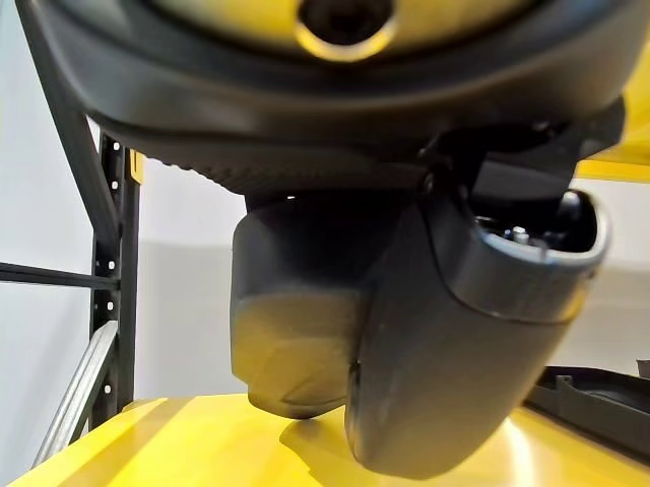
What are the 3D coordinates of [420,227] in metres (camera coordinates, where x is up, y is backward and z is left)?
(0.006, -0.064, -0.017)

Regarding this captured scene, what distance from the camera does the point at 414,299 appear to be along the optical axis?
0.068 metres

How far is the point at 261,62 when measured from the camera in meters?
0.046

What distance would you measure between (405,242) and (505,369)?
0.036 meters

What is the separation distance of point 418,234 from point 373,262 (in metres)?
0.018

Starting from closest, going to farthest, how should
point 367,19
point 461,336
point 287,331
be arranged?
point 367,19 → point 461,336 → point 287,331

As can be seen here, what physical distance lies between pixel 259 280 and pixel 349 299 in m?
0.025

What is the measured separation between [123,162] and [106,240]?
13.8 cm

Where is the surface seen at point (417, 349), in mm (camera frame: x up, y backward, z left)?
(-21, -71, -18)

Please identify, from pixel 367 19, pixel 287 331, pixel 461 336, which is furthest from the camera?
pixel 287 331

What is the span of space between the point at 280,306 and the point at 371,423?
44mm

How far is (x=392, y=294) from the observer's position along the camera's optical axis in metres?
0.073

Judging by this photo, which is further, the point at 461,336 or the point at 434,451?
the point at 434,451

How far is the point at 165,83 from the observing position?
4.8 centimetres

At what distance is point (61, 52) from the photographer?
4.6 centimetres

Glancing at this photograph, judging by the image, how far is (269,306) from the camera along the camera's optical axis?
0.086 m

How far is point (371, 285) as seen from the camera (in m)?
0.079

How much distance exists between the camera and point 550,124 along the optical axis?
0.055 metres

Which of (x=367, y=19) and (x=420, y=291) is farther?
(x=420, y=291)

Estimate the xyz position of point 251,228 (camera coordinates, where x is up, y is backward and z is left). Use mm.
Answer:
(8, -90, 26)

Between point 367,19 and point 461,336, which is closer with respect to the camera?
point 367,19

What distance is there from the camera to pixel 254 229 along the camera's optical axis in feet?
0.293
